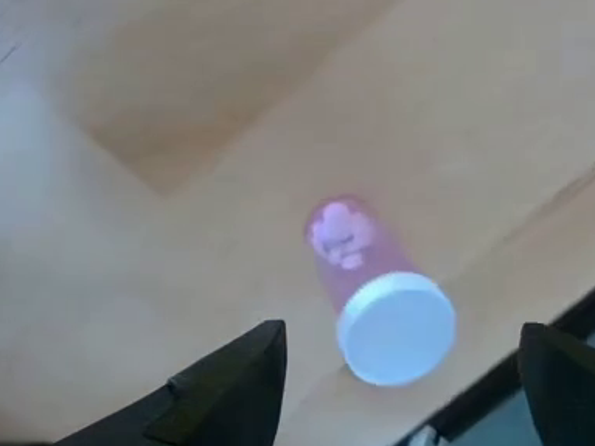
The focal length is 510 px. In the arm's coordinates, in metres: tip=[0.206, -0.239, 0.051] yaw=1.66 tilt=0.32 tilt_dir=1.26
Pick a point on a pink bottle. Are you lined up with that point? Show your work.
Pink bottle: at (396, 324)
Going straight down, the gripper lands at: (413, 346)
Offset right in the image ≈ -0.004 m
Offset up in the image ≈ 0.007 m
Image right, in the arm's axes = (cos(yaw), sin(yaw)) = (cos(1.66), sin(1.66)) = (-0.089, 0.996)
Image up, in the arm's axes = (-sin(yaw), cos(yaw)) = (-0.996, -0.089)
Move = offset right × image right + offset up × image up = -0.004 × (-0.089, 0.996) + 0.007 × (-0.996, -0.089) = (-0.007, -0.005) m
Goal = tip + move = (0.206, -0.239) + (-0.007, -0.005) = (0.199, -0.244) m
Distance to move = √((-0.007)² + (-0.005)²) = 0.009 m
Lined up (within 0.02 m)? 0.009 < 0.02, so yes
